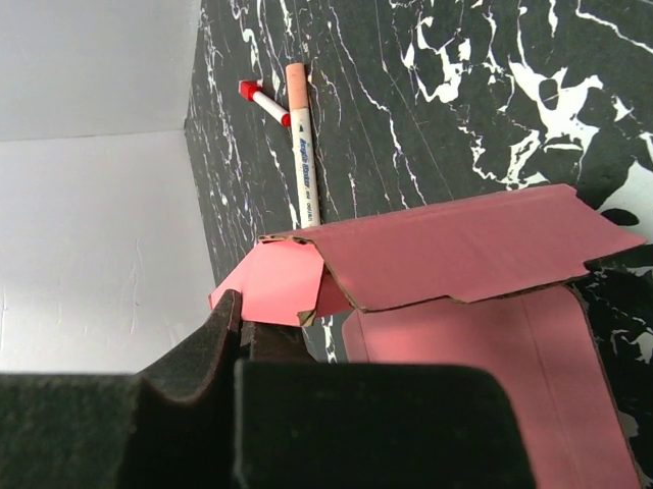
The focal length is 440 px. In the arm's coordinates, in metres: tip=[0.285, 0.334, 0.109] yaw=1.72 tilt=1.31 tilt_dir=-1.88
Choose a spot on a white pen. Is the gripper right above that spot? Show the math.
White pen: pixel (295, 73)
Spot straight below the gripper: (472, 264)
Gap right in the picture ≈ -0.171 m
Gap up in the picture ≈ 0.063 m
Picture right, in the arm's axes = (cos(yaw), sin(yaw)) = (cos(1.72), sin(1.72)) = (-0.149, 0.989)
Picture up, in the arm's axes = (-sin(yaw), cos(yaw)) = (-0.989, -0.149)
Move = gap right · picture right + gap up · picture up = -0.171 · (-0.149, 0.989) + 0.063 · (-0.989, -0.149) = (-0.037, -0.179) m
New position = tip + move = (0.285, 0.334) + (-0.037, -0.179) = (0.248, 0.155) m
Distance to move = √((-0.037)² + (-0.179)²) = 0.183 m
Lined up (within 0.02 m)? 0.183 ≥ 0.02, so no
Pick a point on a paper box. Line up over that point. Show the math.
Paper box: pixel (449, 272)
Spot straight below the gripper: (472, 264)
Gap right in the picture ≈ 0.043 m (measured in the arm's xy plane; from this camera angle, the point appears left of the landing spot)
Gap up in the picture ≈ 0.026 m
Picture right, in the arm's axes = (cos(yaw), sin(yaw)) = (cos(1.72), sin(1.72)) = (-0.149, 0.989)
Picture up, in the arm's axes = (-sin(yaw), cos(yaw)) = (-0.989, -0.149)
Move = gap right · picture right + gap up · picture up = 0.043 · (-0.149, 0.989) + 0.026 · (-0.989, -0.149) = (-0.032, 0.039) m
New position = tip + move = (0.285, 0.334) + (-0.032, 0.039) = (0.253, 0.373) m
Distance to move = √((-0.032)² + 0.039²) = 0.050 m
Already lined up (within 0.02 m)? 0.050 ≥ 0.02, so no
